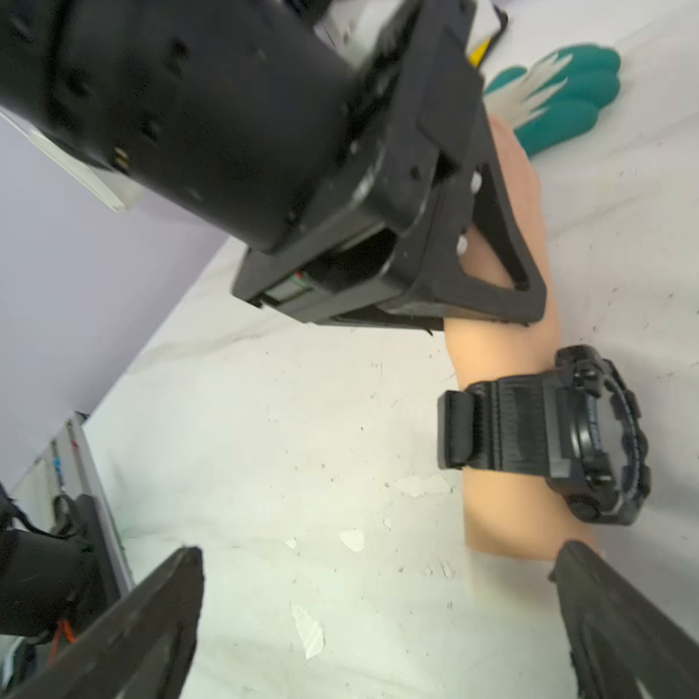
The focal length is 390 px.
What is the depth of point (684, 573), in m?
0.139
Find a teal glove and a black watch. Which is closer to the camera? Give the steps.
Teal glove: at (550, 100), depth ≈ 29.4 cm
Black watch: at (554, 423), depth ≈ 12.4 cm
Comparison: 12.4 < 29.4
Closer: black watch
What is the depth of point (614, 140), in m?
0.269
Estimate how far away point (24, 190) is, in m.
0.488
